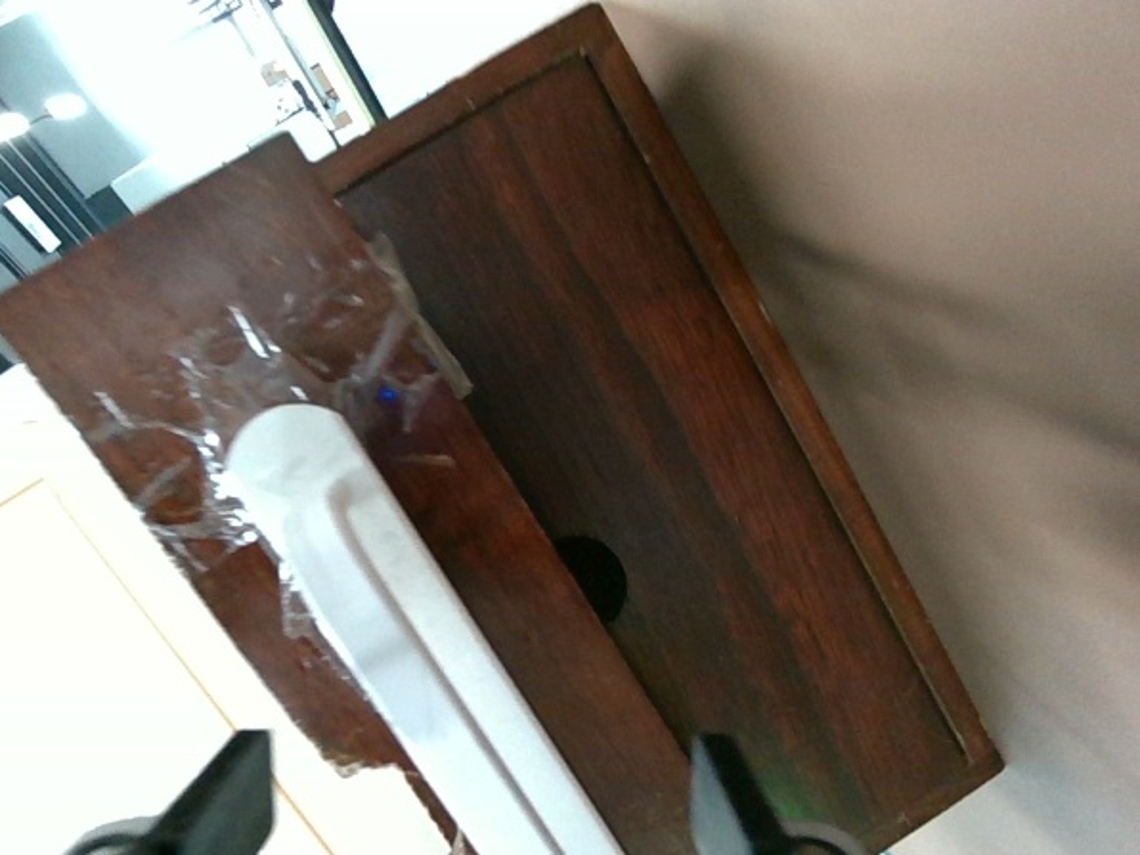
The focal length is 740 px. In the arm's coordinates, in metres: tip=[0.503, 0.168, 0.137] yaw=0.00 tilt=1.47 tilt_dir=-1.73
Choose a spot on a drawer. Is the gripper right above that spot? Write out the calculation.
Drawer: at (681, 423)
Where the gripper would land: (1007, 372)
Gap right in the picture ≈ -0.025 m
Gap up in the picture ≈ -0.113 m
Picture right, in the arm's axes = (cos(yaw), sin(yaw)) = (cos(0.00), sin(0.00)) = (1.000, 0.000)
Picture up, in the arm's axes = (-sin(yaw), cos(yaw)) = (0.000, 1.000)
Move = gap right * picture right + gap up * picture up = -0.025 * (1.000, 0.000) + (-0.113) * (0.000, 1.000) = (-0.025, -0.113) m
Goal = tip + move = (0.503, 0.168) + (-0.025, -0.113) = (0.478, 0.055) m
Length of the move = sqrt((-0.025)^2 + (-0.113)^2) = 0.116 m
Lined up (within 0.02 m)? 0.116 >= 0.02, so no
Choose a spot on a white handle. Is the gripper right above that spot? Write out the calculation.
White handle: at (396, 613)
Where the gripper would land: (1007, 372)
Gap right in the picture ≈ -0.026 m
Gap up in the picture ≈ -0.029 m
Picture right, in the arm's axes = (cos(yaw), sin(yaw)) = (cos(0.00), sin(0.00)) = (1.000, 0.000)
Picture up, in the arm's axes = (-sin(yaw), cos(yaw)) = (0.000, 1.000)
Move = gap right * picture right + gap up * picture up = -0.026 * (1.000, 0.000) + (-0.029) * (0.000, 1.000) = (-0.026, -0.029) m
Goal = tip + move = (0.503, 0.168) + (-0.026, -0.029) = (0.477, 0.139) m
Length of the move = sqrt((-0.026)^2 + (-0.029)^2) = 0.039 m
Lined up (within 0.02 m)? 0.039 >= 0.02, so no
